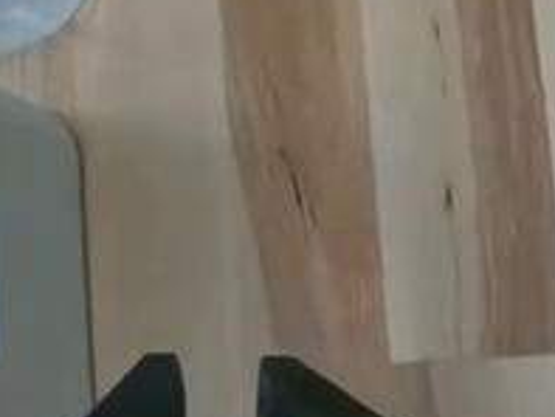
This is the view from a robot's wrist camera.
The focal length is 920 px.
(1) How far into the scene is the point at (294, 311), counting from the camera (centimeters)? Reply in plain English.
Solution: I'd say 25.9 cm.
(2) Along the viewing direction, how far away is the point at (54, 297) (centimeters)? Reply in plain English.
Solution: The point at (54, 297) sits about 27.4 cm away.
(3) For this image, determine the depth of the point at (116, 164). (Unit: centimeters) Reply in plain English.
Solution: That's 29.4 cm.
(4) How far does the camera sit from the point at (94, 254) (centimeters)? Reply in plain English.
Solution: Around 29.2 cm.
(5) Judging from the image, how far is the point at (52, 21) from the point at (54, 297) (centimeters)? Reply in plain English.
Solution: Estimated: 10.1 cm.
